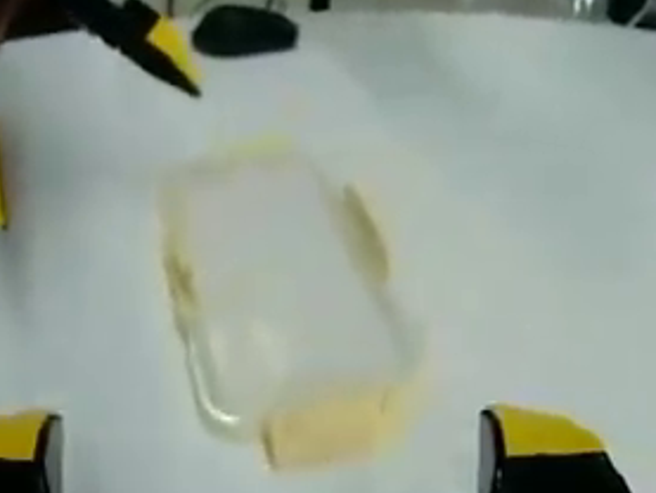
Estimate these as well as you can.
<question>Let me know the depth of the spot at (88, 453). Give it in metres.</question>
<answer>0.183 metres.</answer>
<question>Let me know the depth of the spot at (491, 333). Give it in metres.</question>
<answer>0.262 metres.</answer>
<question>Let me know the depth of the spot at (34, 340). Give it in metres.</question>
<answer>0.211 metres.</answer>
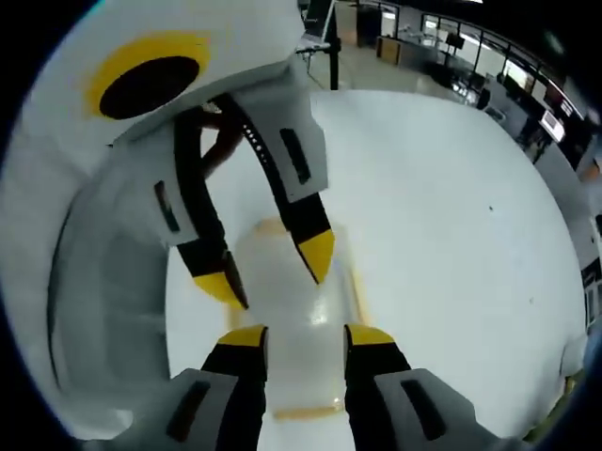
<question>Let me know the depth of the spot at (386, 94). Give it in metres.</question>
<answer>0.499 metres.</answer>
<question>Let me know the depth of the spot at (288, 357). Give it in metres.</question>
<answer>0.189 metres.</answer>
<question>Let me know the depth of the spot at (464, 153). Give it in metres.</question>
<answer>0.346 metres.</answer>
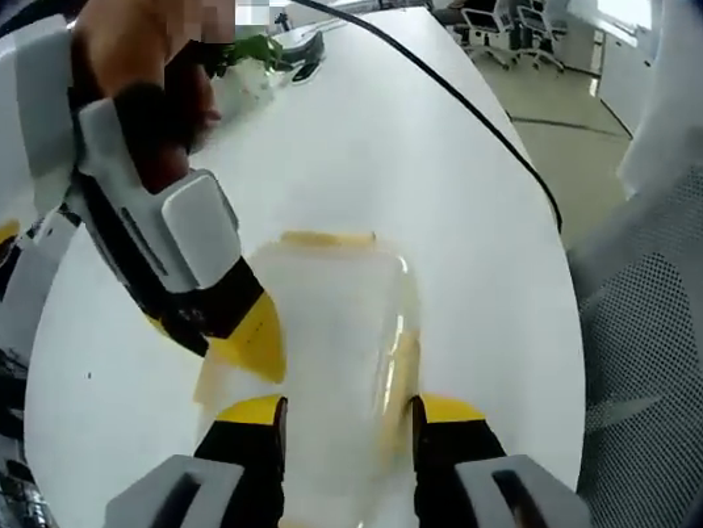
<question>Let me know the depth of the spot at (189, 143). Give it in metres.</question>
<answer>0.080 metres.</answer>
<question>Let me know the depth of the spot at (363, 179). Give it in metres.</question>
<answer>0.301 metres.</answer>
<question>Let me know the depth of the spot at (197, 363). Give it in metres.</question>
<answer>0.238 metres.</answer>
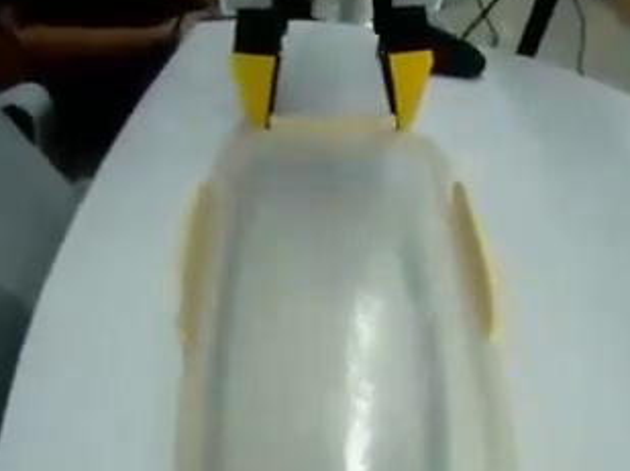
<question>Let me know the depth of the spot at (172, 370). Give it in metres.</question>
<answer>0.195 metres.</answer>
<question>Let me know the depth of the spot at (547, 94). Give it in metres.</question>
<answer>0.382 metres.</answer>
<question>Let me know the depth of the spot at (213, 135). Give it in metres.</question>
<answer>0.303 metres.</answer>
